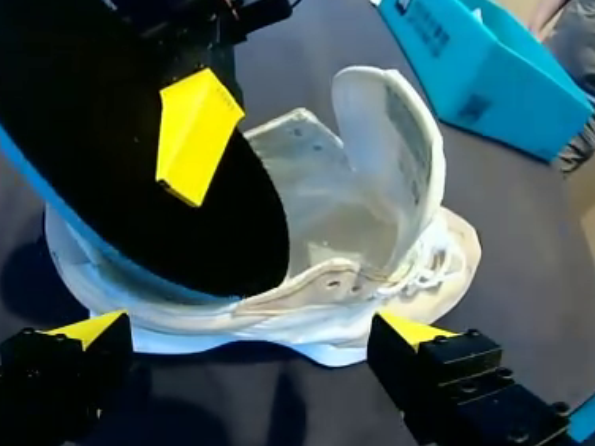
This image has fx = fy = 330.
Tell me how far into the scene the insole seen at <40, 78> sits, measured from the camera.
approx. 2 in
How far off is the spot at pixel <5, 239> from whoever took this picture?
approx. 7 in
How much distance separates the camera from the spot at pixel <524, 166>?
approx. 17 in
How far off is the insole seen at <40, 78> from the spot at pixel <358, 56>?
approx. 18 in
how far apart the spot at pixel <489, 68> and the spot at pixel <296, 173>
approx. 13 in
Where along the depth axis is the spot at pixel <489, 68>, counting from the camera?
approx. 13 in
